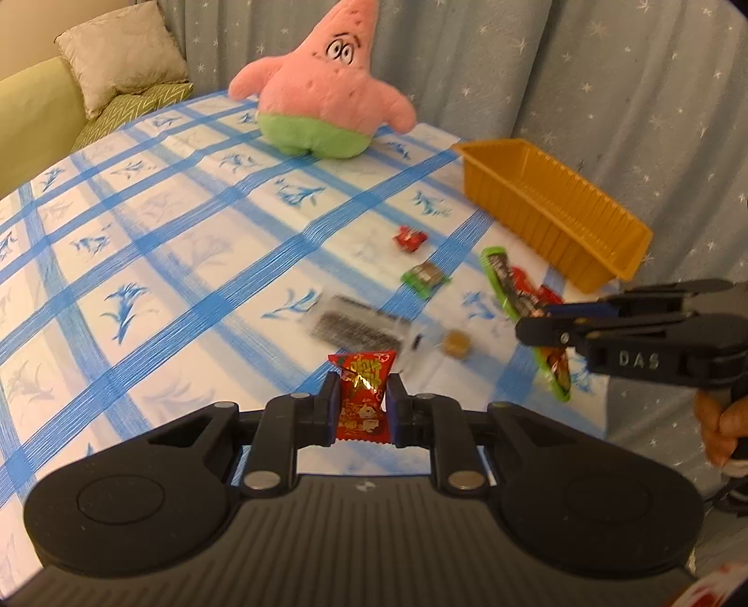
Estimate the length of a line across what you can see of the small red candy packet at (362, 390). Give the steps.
Physical size ≈ 4.0 cm
Opposite edges: (362, 352), (362, 441)
Apparent size = 441 - 352 = 89 px
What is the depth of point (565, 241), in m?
0.338
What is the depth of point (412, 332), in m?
0.263
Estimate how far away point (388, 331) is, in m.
0.258
